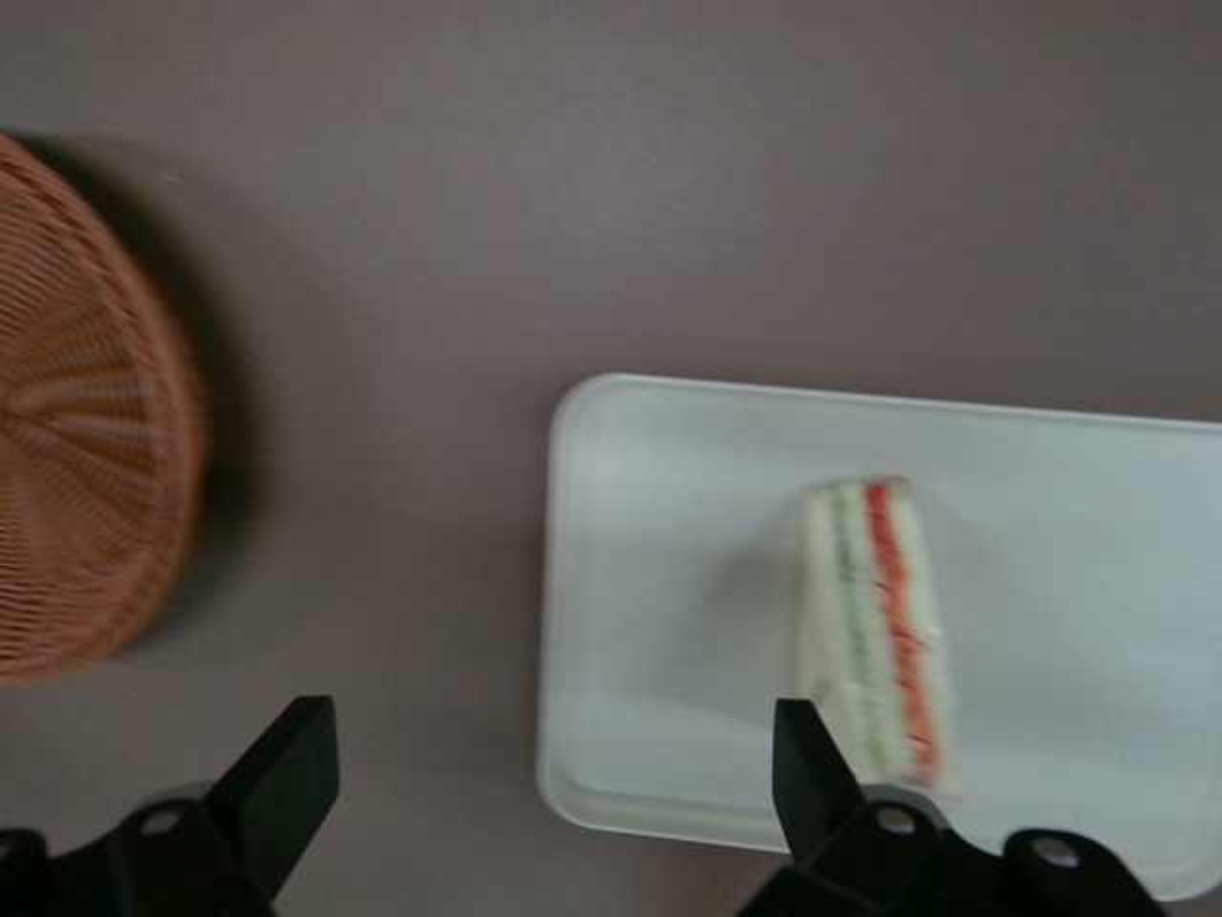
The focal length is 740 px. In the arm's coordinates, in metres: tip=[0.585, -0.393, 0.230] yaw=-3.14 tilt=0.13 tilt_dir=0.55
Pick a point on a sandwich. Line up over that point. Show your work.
Sandwich: at (879, 619)
Where the gripper would land: (636, 469)
Error right in the picture ≈ 0.113 m
Error up in the picture ≈ -0.054 m
Picture right, in the arm's axes = (cos(yaw), sin(yaw)) = (cos(-3.14), sin(-3.14)) = (-1.000, -0.002)
Picture up, in the arm's axes = (-sin(yaw), cos(yaw)) = (0.002, -1.000)
Move = error right × picture right + error up × picture up = 0.113 × (-1.000, -0.002) + (-0.054) × (0.002, -1.000) = (-0.113, 0.054) m
Target = tip + move = (0.585, -0.393) + (-0.113, 0.054) = (0.472, -0.339) m
Distance to move = √((-0.113)² + 0.054²) = 0.125 m
Lined up before moving (within 0.02 m)? 0.125 ≥ 0.02, so no
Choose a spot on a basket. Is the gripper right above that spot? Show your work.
Basket: at (77, 497)
Where the gripper would land: (636, 469)
Error right in the picture ≈ -0.307 m
Error up in the picture ≈ -0.017 m
Picture right, in the arm's axes = (cos(yaw), sin(yaw)) = (cos(-3.14), sin(-3.14)) = (-1.000, -0.002)
Picture up, in the arm's axes = (-sin(yaw), cos(yaw)) = (0.002, -1.000)
Move = error right × picture right + error up × picture up = -0.307 × (-1.000, -0.002) + (-0.017) × (0.002, -1.000) = (0.307, 0.018) m
Target = tip + move = (0.585, -0.393) + (0.307, 0.018) = (0.892, -0.375) m
Distance to move = √(0.307² + 0.018²) = 0.308 m
Lined up (within 0.02 m)? 0.308 ≥ 0.02, so no
